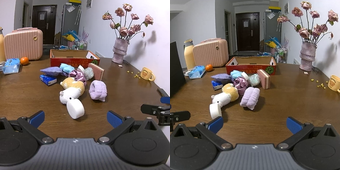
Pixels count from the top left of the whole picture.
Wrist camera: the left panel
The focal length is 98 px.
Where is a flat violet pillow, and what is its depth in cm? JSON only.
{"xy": [51, 70], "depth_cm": 43.0}
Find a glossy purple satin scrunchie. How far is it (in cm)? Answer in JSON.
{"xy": [78, 76], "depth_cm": 47.1}
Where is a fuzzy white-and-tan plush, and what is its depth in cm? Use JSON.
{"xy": [72, 90], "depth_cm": 36.1}
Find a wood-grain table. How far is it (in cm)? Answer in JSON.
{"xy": [11, 94], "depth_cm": 36.9}
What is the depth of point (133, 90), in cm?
50.4
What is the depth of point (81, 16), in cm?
248.8
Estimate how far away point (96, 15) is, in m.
1.603
